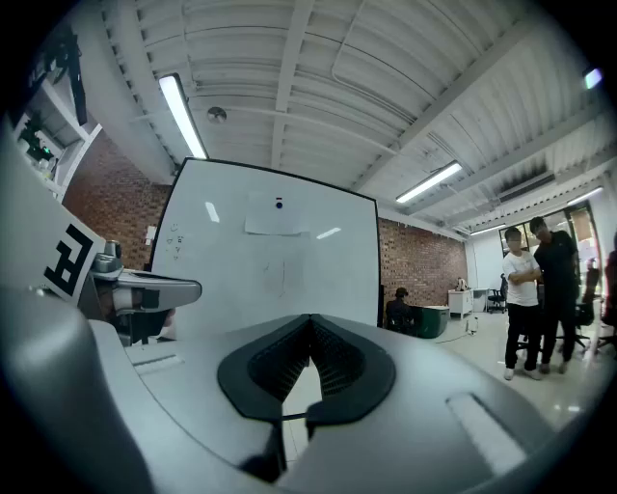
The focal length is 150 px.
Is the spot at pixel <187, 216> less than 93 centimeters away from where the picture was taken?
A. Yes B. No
A. Yes
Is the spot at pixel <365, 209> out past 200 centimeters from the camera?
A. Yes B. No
B. No
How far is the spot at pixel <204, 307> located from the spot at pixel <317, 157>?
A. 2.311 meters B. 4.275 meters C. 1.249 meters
A. 2.311 meters
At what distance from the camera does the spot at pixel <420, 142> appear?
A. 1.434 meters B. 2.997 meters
A. 1.434 meters
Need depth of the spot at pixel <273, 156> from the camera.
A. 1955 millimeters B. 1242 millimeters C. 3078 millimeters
A. 1955 millimeters
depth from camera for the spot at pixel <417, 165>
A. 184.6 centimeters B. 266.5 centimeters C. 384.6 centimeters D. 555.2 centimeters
A. 184.6 centimeters
